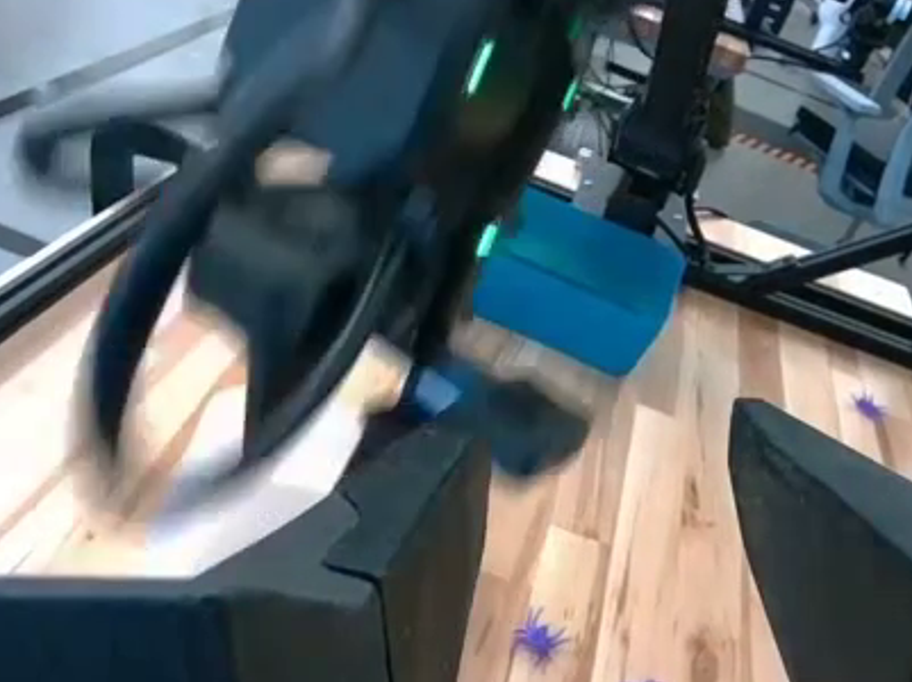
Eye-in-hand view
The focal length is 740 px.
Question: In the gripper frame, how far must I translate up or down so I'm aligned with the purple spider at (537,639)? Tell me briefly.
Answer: You need 25.9 centimetres down.

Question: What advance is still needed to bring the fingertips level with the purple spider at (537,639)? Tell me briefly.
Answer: 22.6 centimetres or so.

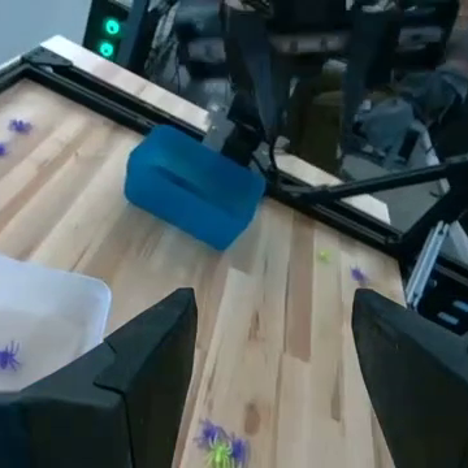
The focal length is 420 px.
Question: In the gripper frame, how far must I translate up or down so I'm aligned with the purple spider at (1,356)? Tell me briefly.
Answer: You need 17.5 centimetres down.

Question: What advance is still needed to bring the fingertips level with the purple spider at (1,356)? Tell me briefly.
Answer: 22.1 centimetres or so.

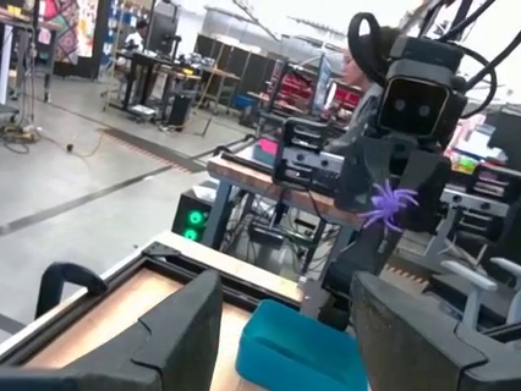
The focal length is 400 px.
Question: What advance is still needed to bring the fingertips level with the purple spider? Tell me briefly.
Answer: 14.4 centimetres or so.

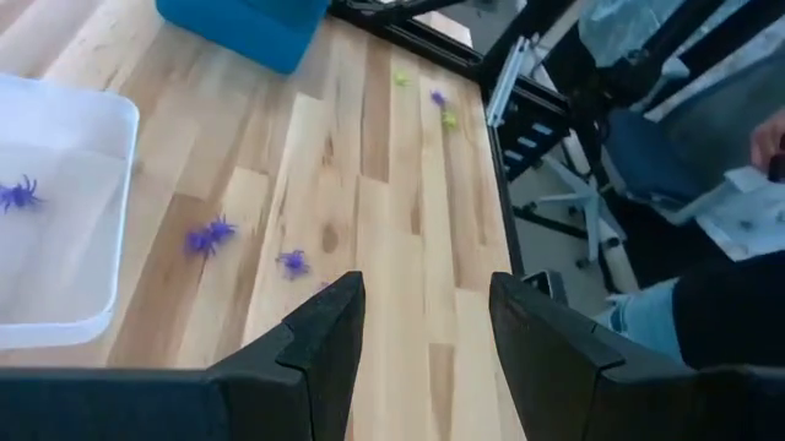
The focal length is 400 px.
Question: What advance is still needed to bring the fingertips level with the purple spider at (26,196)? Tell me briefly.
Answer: 19.5 centimetres or so.

